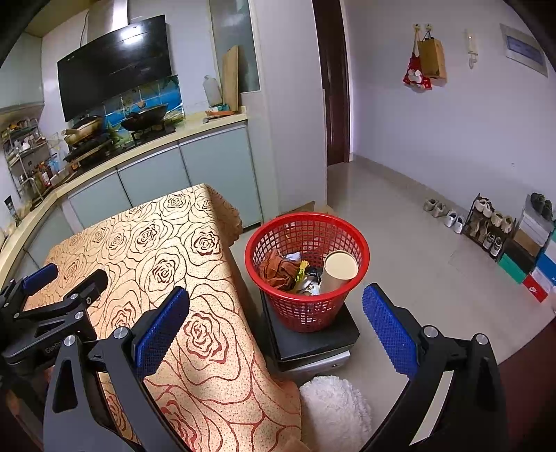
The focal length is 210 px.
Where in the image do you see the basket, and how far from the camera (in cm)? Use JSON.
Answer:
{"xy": [305, 313], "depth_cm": 31.9}

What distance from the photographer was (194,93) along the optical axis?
1.260 meters

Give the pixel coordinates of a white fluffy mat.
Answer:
(333, 413)

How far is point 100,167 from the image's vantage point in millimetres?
782

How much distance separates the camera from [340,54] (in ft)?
5.134

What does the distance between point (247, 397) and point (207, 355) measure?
0.071 meters

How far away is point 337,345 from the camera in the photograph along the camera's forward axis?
39.1cm

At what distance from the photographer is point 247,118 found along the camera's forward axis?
102.8cm

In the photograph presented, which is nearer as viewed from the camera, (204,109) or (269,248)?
(269,248)

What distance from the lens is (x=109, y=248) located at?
15.68 inches

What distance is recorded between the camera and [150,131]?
1063 mm

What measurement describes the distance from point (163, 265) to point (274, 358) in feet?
0.929

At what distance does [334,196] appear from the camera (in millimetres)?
1721

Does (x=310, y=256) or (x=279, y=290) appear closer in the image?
(x=279, y=290)

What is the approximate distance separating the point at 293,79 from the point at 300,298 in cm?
90.6

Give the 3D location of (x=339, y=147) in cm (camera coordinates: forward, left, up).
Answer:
(219.7, -70.8, 89.7)

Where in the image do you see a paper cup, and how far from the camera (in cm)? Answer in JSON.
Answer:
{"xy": [338, 269], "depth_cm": 30.0}

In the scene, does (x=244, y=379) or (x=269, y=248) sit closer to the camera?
(x=244, y=379)

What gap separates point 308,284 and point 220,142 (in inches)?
36.66

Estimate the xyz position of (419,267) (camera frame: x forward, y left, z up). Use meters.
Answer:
(1.042, -0.843, -0.228)

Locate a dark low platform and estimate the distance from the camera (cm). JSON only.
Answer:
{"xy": [312, 342], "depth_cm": 39.2}
